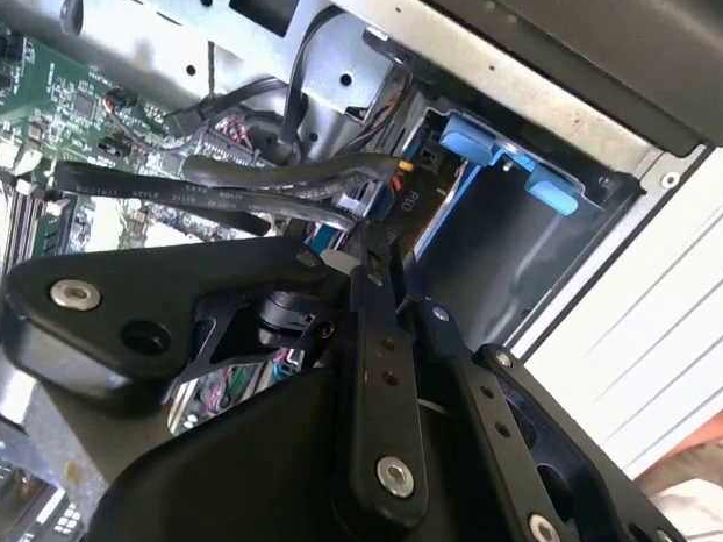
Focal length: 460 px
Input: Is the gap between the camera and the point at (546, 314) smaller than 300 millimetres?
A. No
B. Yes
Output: B
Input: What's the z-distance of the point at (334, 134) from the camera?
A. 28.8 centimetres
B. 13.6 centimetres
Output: A
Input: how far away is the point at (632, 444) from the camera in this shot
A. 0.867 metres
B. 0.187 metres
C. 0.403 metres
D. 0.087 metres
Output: C
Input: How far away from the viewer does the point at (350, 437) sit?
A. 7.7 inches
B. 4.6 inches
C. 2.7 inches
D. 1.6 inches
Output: C
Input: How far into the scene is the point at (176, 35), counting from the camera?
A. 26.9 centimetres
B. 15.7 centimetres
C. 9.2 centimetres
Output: A
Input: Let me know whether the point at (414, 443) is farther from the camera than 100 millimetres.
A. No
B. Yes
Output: A
